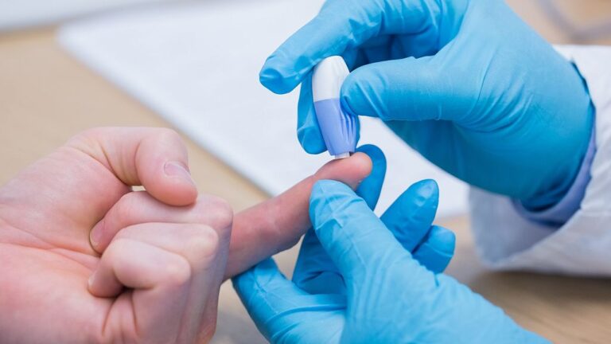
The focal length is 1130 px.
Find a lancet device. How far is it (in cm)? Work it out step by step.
Location: (332, 108)
Edge pixels: (325, 58), (342, 158)
Apparent size = √((342 - 325)² + (158 - 58)²) = 101 px
True size ≈ 4.4 cm
Distance from the camera = focal length · true size / apparent size = 1130 · 4.4 / 101 = 49.2 cm
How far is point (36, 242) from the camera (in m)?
0.485
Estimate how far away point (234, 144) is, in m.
0.687
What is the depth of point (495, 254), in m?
0.585
